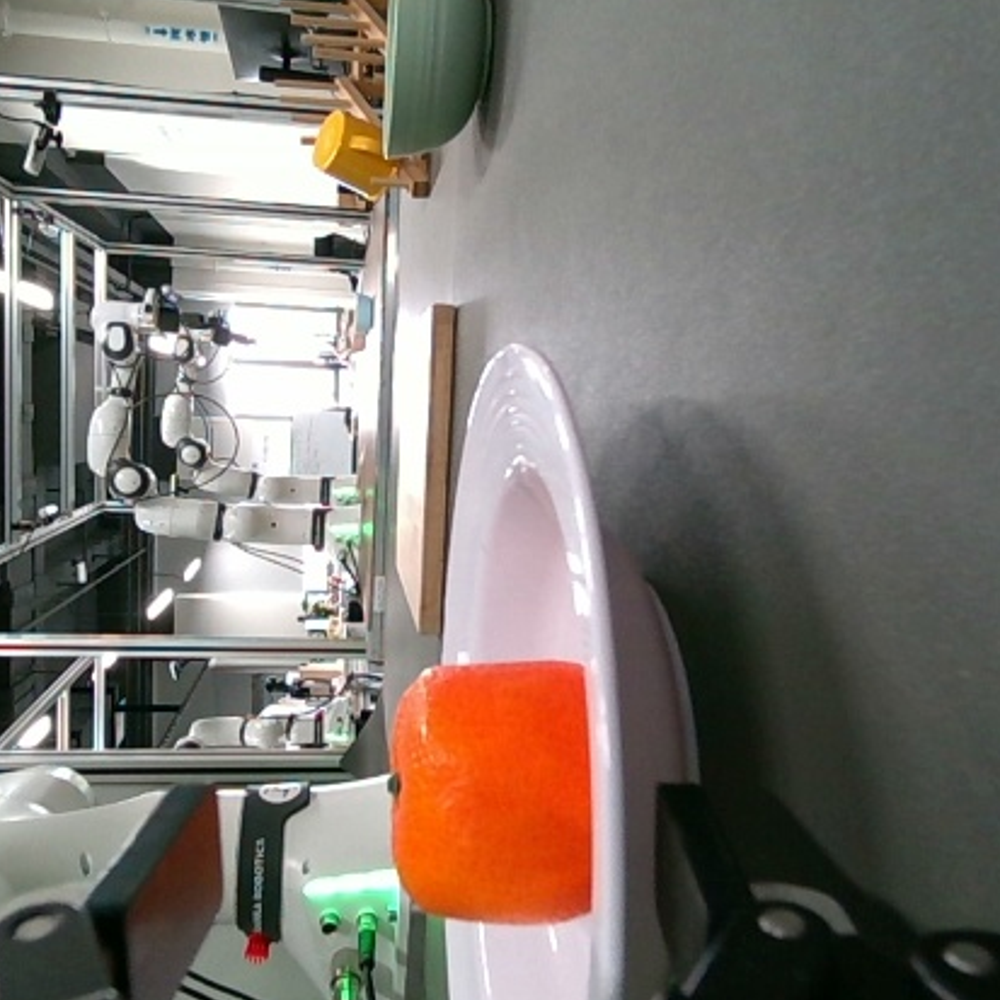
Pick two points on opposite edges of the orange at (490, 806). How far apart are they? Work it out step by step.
Real size ≈ 6.0 cm
Edge pixels: (490, 664), (490, 921)
Apparent size = 921 − 664 = 257 px
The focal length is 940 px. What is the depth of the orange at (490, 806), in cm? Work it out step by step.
Distance from the camera = focal length × real size / apparent size = 940 × 6.0 / 257 = 21.9 cm
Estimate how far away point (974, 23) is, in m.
0.119
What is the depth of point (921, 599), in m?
0.125
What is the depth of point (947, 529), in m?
0.120
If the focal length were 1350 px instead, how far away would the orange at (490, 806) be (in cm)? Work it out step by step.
Distance from the camera = focal length × real size / apparent size = 1350 × 6.0 / 257 = 31.5 cm
